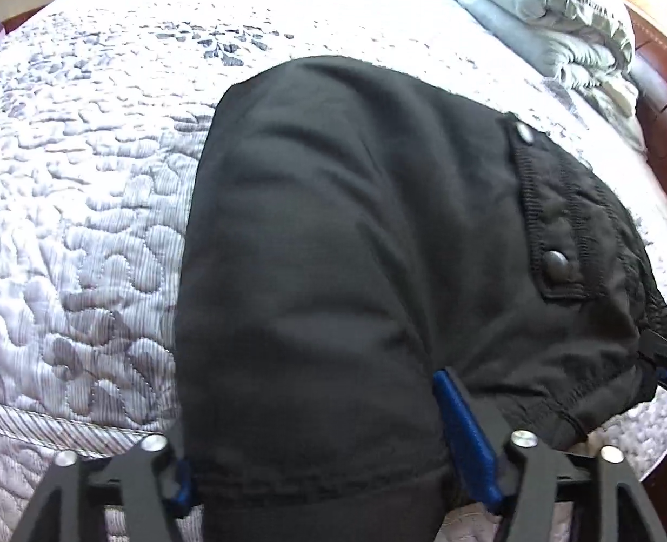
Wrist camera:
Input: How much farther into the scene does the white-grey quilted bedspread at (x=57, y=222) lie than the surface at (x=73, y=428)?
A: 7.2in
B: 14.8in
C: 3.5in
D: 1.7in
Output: D
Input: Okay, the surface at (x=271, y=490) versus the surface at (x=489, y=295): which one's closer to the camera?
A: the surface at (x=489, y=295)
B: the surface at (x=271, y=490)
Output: B
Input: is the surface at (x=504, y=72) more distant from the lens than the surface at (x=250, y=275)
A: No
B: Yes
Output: B
